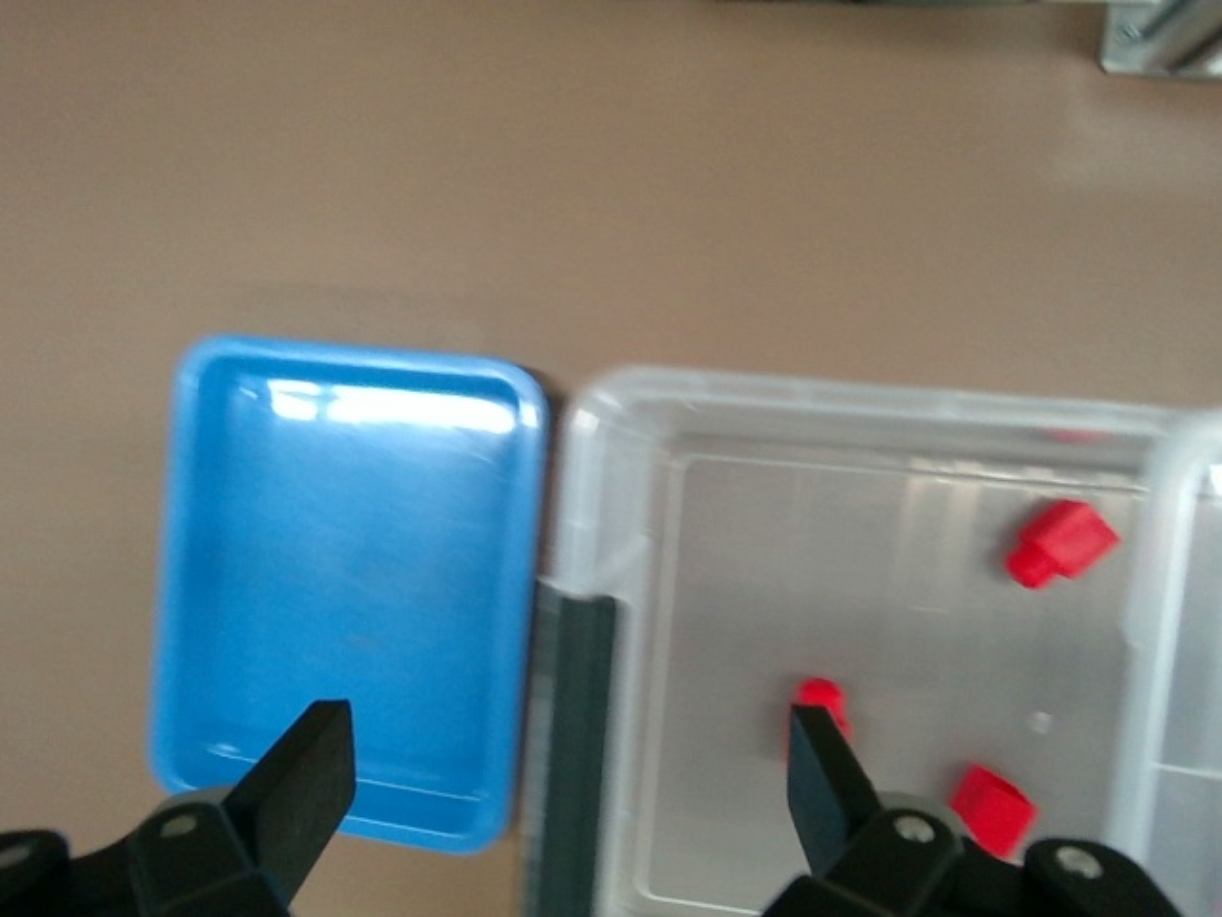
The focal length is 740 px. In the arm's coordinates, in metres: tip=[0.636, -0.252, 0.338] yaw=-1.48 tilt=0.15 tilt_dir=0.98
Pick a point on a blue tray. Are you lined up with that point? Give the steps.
Blue tray: pixel (354, 507)
Where the gripper would land: (659, 561)
Error right in the picture: about -0.216 m
Error up in the picture: about 0.038 m
Picture right, in the arm's axes = (cos(yaw), sin(yaw)) = (cos(-1.48), sin(-1.48)) = (0.091, -0.996)
Picture up, in the arm's axes = (-sin(yaw), cos(yaw)) = (0.996, 0.091)
Move = error right * picture right + error up * picture up = -0.216 * (0.091, -0.996) + 0.038 * (0.996, 0.091) = (0.018, 0.219) m
Target = tip + move = (0.636, -0.252) + (0.018, 0.219) = (0.654, -0.033) m
Length of the move = sqrt(0.018^2 + 0.219^2) = 0.220 m
Lined up (within 0.02 m)? 0.220 >= 0.02, so no
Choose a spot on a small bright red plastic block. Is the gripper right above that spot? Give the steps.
Small bright red plastic block: pixel (995, 810)
Where the gripper would land: (659, 561)
Error right in the picture: about 0.203 m
Error up in the picture: about -0.150 m
Picture right, in the arm's axes = (cos(yaw), sin(yaw)) = (cos(-1.48), sin(-1.48)) = (0.091, -0.996)
Picture up, in the arm's axes = (-sin(yaw), cos(yaw)) = (0.996, 0.091)
Move = error right * picture right + error up * picture up = 0.203 * (0.091, -0.996) + (-0.150) * (0.996, 0.091) = (-0.131, -0.216) m
Target = tip + move = (0.636, -0.252) + (-0.131, -0.216) = (0.505, -0.468) m
Length of the move = sqrt((-0.131)^2 + (-0.216)^2) = 0.253 m
Lined up (within 0.02 m)? 0.253 >= 0.02, so no
